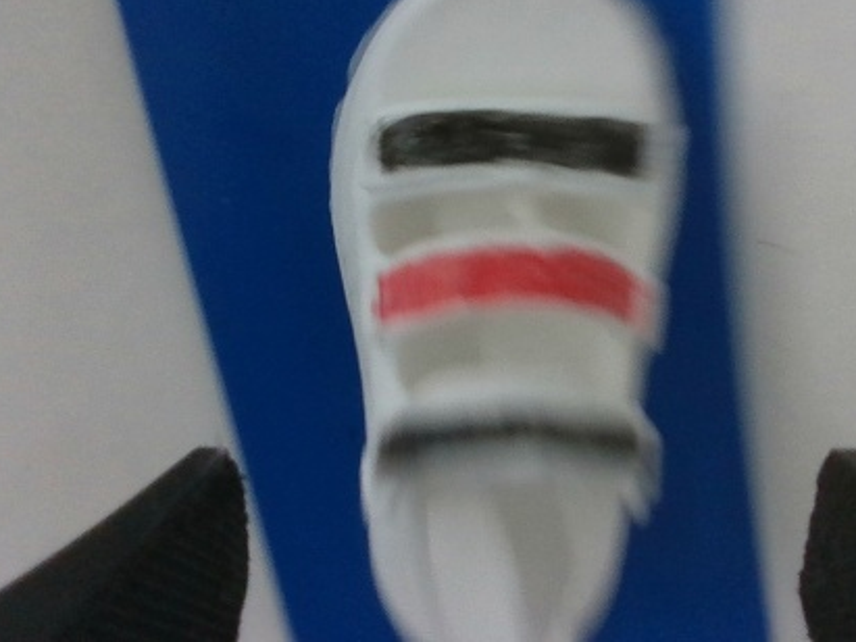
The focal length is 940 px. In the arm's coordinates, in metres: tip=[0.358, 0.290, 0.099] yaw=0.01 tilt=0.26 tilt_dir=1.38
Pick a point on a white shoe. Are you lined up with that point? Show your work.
White shoe: pixel (511, 134)
Going straight down, the gripper lands at: (508, 442)
Offset right in the picture ≈ 0.001 m
Offset up in the picture ≈ 0.049 m
Picture right, in the arm's axes = (cos(yaw), sin(yaw)) = (cos(0.01), sin(0.01)) = (1.000, 0.010)
Picture up, in the arm's axes = (-sin(yaw), cos(yaw)) = (-0.010, 1.000)
Move = offset right × picture right + offset up × picture up = 0.001 × (1.000, 0.010) + 0.049 × (-0.010, 1.000) = (0.001, 0.049) m
Target = tip + move = (0.358, 0.290) + (0.001, 0.049) = (0.359, 0.339) m
Distance to move = √(0.001² + 0.049²) = 0.049 m
Lined up (within 0.02 m)? 0.049 ≥ 0.02, so no
